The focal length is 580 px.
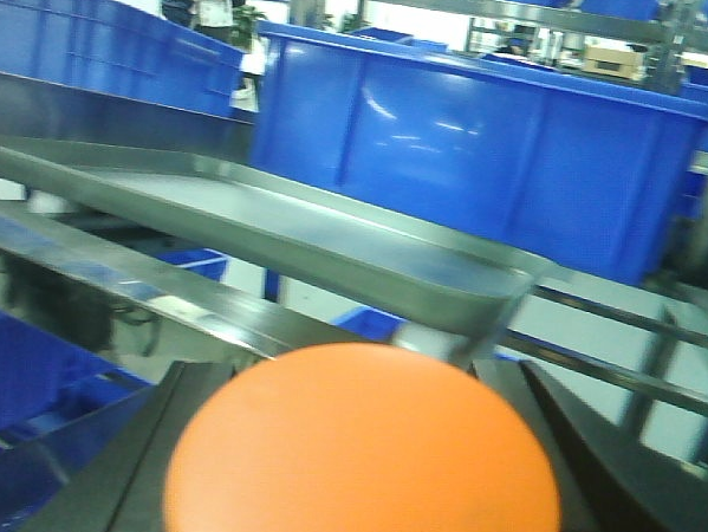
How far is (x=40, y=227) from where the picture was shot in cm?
31.4

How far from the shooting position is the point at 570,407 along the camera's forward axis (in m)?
0.10

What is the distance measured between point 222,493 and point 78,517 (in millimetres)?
21

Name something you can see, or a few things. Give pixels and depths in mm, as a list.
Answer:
- orange capacitor (361, 443): 75 mm

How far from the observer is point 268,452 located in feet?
0.24

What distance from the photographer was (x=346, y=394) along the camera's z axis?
0.08 m

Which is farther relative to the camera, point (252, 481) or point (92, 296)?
point (92, 296)

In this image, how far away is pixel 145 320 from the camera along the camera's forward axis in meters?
0.25

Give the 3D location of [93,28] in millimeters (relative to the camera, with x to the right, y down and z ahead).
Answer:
(-344, -315, 771)

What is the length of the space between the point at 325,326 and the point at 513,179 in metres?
0.37

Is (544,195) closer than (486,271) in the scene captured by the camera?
No

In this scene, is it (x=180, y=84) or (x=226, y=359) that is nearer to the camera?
(x=226, y=359)

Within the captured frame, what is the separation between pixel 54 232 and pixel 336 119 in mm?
377

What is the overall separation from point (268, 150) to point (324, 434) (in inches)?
24.57

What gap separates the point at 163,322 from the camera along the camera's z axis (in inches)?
9.51

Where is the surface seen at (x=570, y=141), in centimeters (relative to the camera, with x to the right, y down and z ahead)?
(20.3, -11.7, 54.8)

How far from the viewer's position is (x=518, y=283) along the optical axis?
41.5 centimetres

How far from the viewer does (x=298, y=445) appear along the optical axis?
0.245 feet
